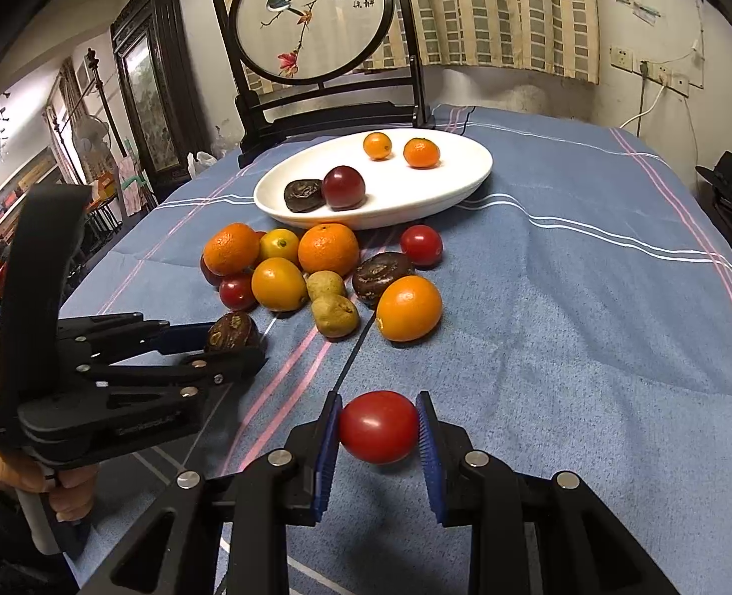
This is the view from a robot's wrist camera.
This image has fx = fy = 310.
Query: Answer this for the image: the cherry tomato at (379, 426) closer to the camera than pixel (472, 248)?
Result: Yes
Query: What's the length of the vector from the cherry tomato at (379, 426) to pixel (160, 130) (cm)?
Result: 193.7 cm
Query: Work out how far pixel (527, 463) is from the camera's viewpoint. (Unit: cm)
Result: 11.3 cm
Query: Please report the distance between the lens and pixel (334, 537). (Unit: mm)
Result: 106 mm
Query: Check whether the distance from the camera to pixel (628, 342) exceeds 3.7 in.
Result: Yes
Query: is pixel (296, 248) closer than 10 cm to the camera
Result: No
